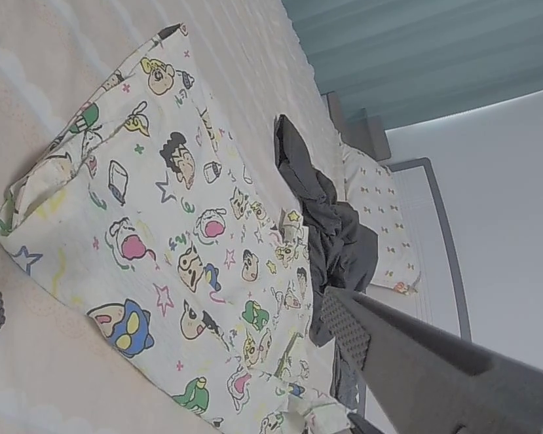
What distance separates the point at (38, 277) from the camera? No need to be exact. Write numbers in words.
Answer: One hundred sixty-one millimetres
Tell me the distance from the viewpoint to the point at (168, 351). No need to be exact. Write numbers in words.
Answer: Two hundred fifty-two millimetres
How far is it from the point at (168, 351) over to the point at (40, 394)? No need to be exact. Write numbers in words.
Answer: One hundred four millimetres
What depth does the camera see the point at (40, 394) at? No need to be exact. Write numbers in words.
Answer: One hundred sixty millimetres
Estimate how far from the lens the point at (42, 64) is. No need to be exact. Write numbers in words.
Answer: One hundred seventy-three millimetres
